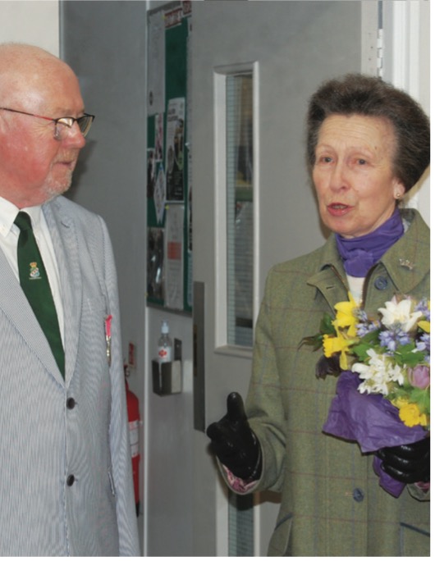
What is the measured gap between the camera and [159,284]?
12.5 feet

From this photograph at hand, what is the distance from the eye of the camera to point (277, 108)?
257 cm

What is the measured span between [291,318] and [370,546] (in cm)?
53

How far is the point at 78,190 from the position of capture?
4578 millimetres

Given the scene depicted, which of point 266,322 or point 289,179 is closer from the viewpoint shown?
point 266,322

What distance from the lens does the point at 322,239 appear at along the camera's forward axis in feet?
8.09

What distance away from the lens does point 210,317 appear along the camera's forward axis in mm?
2850

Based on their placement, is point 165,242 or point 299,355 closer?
point 299,355

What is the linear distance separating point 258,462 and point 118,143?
2.50m

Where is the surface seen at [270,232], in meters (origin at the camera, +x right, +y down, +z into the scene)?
(0.16, -0.14, 2.62)

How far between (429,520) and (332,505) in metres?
0.21

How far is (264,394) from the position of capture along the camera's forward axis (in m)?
2.07

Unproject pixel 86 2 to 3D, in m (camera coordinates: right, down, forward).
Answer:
(-0.65, -1.38, 4.43)

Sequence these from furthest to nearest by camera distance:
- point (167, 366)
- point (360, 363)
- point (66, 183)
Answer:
point (167, 366) > point (66, 183) > point (360, 363)

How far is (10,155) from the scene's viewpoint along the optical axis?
1937 millimetres

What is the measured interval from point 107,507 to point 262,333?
0.54 metres

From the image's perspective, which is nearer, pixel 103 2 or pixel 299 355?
pixel 299 355

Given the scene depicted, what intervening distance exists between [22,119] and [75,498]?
83 centimetres

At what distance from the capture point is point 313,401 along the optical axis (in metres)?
1.99

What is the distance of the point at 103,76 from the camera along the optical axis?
4250 millimetres

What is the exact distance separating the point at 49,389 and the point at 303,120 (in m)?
1.09

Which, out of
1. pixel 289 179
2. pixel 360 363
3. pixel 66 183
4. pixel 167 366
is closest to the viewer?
pixel 360 363

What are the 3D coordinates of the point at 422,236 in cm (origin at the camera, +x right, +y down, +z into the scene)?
(46, -10, 200)
